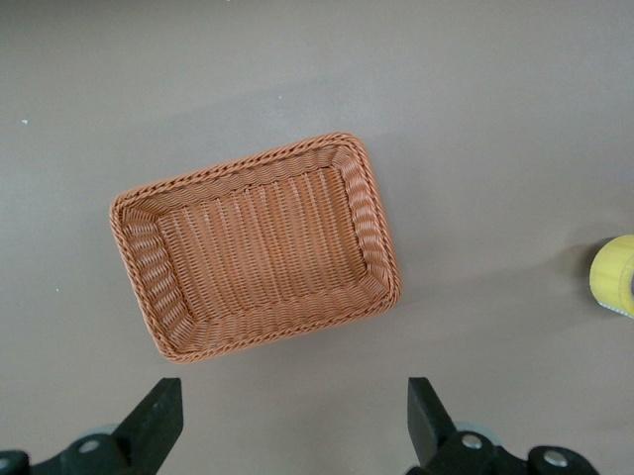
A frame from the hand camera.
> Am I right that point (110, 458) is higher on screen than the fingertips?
no
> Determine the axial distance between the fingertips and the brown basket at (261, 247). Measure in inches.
15.4 in
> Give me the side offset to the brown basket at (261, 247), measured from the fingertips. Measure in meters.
left: 0.075 m
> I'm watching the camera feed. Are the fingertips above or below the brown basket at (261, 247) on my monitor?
below
